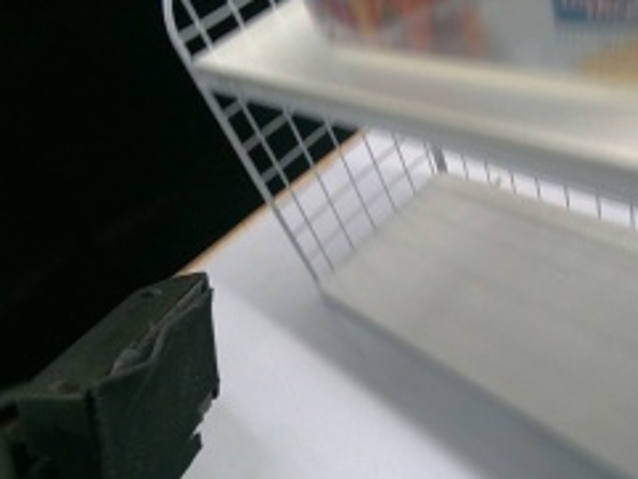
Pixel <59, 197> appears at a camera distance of 118.3 cm.
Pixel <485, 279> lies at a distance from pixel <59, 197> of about 101.0 cm.
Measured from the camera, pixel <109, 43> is 114.3 cm away.
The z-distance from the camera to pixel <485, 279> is 38.3 cm.
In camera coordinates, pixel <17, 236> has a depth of 116.7 cm.
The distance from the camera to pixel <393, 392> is 36.5 cm.
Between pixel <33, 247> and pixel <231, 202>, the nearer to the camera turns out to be pixel <33, 247>.
